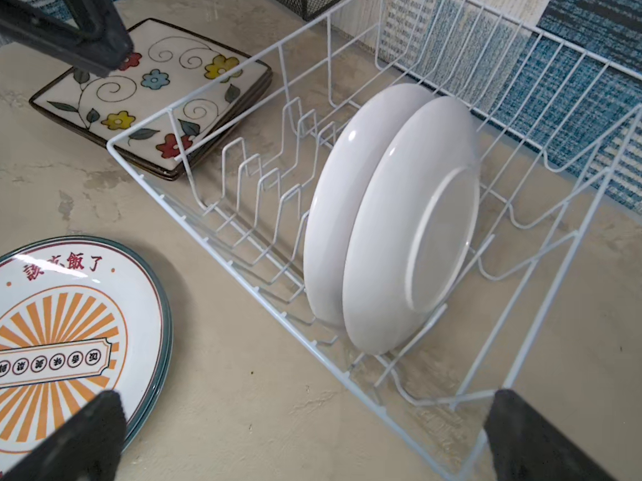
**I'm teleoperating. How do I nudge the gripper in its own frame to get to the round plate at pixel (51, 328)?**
Left 23.1 cm, then down 15.5 cm, then forward 18.9 cm

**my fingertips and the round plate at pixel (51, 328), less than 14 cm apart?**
No

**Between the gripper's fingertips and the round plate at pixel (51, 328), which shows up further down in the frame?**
The gripper's fingertips

